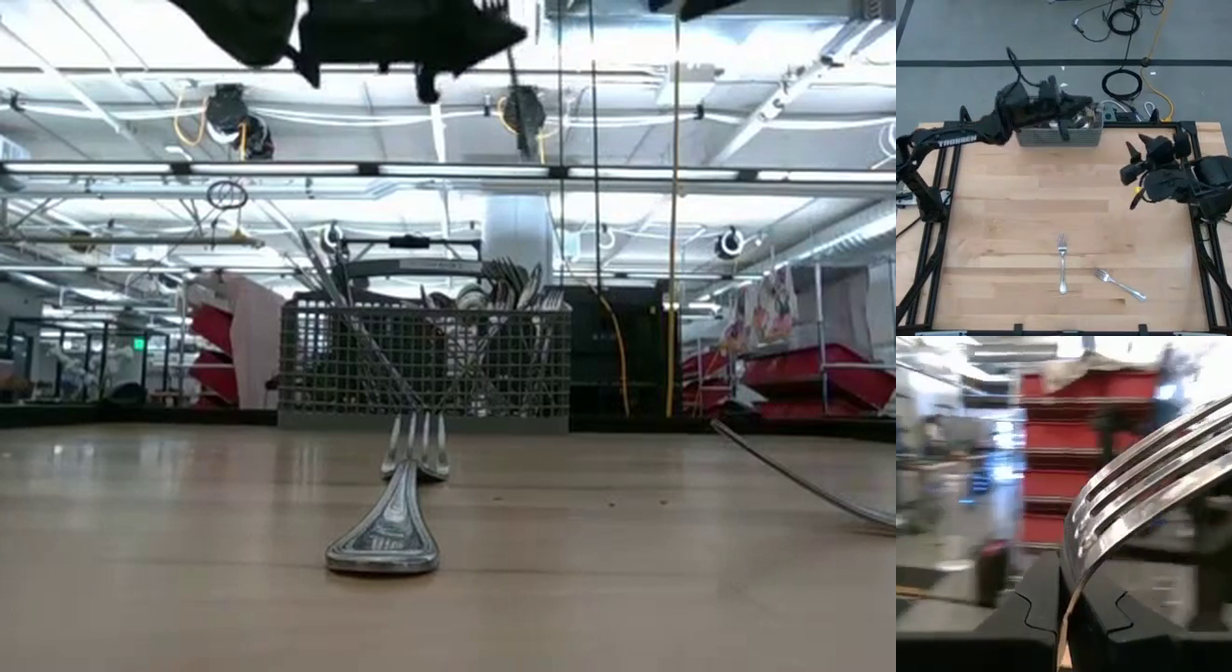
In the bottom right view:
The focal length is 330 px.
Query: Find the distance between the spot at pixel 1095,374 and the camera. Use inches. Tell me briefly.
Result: The distance from the camera to the spot at pixel 1095,374 is 83.8 inches.
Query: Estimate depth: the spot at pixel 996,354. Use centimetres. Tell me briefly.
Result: The spot at pixel 996,354 has a depth from the camera of 415.9 centimetres.
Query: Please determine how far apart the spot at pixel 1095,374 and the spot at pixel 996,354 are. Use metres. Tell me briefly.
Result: Between the spot at pixel 1095,374 and the spot at pixel 996,354, the distance is 2.542 metres.
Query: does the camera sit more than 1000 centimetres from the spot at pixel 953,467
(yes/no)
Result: No
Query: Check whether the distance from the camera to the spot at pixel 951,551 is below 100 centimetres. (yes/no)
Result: No
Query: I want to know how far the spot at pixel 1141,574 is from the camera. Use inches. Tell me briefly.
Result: The spot at pixel 1141,574 sits 111.2 inches from the camera.
